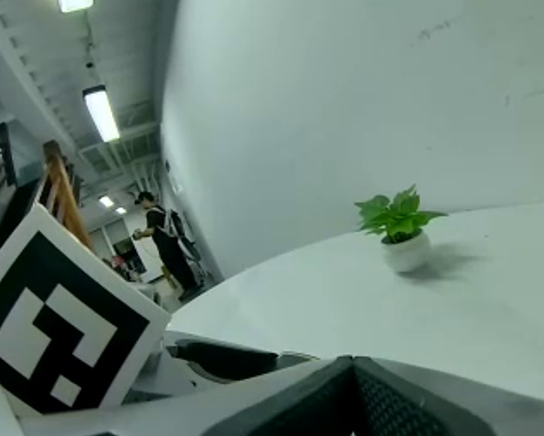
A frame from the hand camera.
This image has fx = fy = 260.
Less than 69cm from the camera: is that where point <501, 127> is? yes
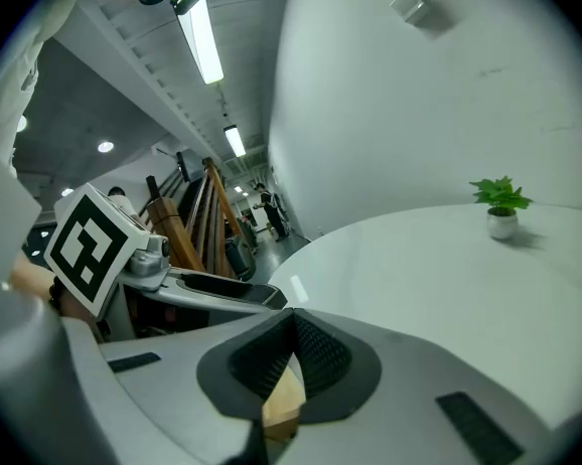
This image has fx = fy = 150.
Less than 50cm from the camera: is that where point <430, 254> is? yes
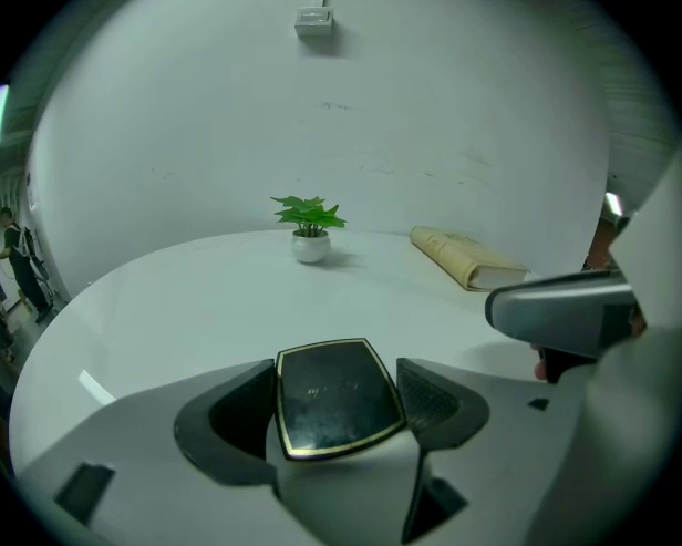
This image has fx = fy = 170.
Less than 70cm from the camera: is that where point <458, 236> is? yes
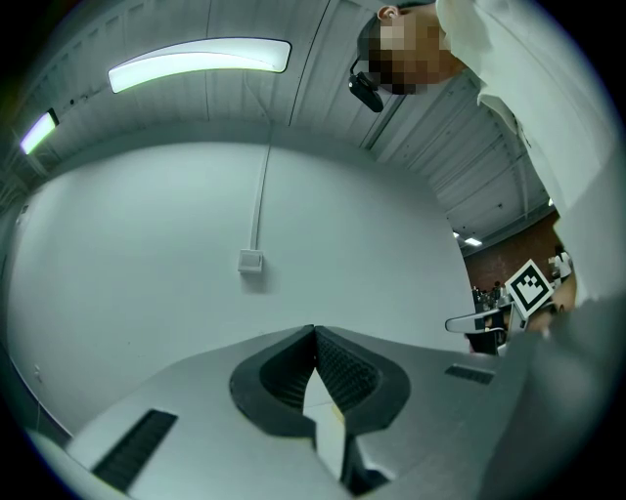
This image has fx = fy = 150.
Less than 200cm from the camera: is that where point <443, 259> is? yes
